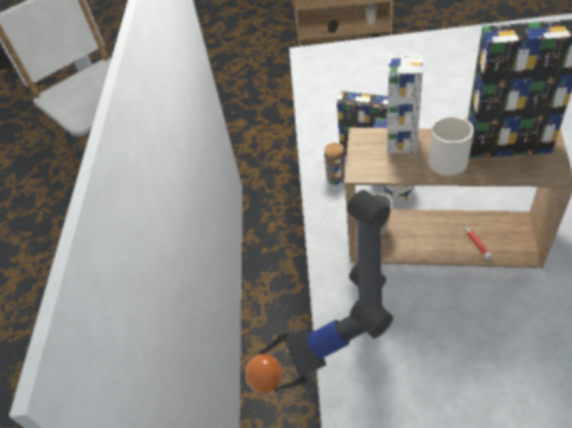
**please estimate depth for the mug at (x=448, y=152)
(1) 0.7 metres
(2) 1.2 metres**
(2) 1.2 metres

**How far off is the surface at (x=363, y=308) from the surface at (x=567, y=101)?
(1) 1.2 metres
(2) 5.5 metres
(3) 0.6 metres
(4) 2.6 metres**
(3) 0.6 metres

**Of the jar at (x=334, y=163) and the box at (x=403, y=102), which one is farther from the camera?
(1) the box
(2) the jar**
(2) the jar

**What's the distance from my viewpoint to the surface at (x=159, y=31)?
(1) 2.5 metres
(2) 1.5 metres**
(2) 1.5 metres

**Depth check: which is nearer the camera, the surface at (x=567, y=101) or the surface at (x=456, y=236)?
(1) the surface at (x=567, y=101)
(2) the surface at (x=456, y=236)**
(1) the surface at (x=567, y=101)

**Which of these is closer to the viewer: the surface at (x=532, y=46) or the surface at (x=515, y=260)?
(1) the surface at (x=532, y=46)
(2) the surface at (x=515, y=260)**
(1) the surface at (x=532, y=46)

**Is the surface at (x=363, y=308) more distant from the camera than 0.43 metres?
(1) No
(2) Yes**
(2) Yes

